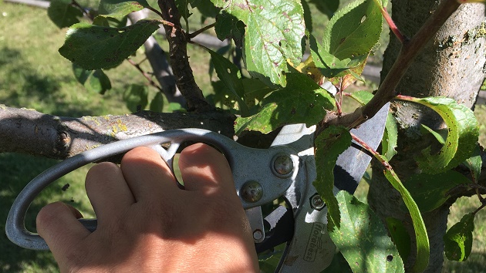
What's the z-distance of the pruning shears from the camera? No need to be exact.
399 millimeters

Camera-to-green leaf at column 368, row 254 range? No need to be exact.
359 millimeters

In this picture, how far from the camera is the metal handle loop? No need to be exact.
391 millimeters

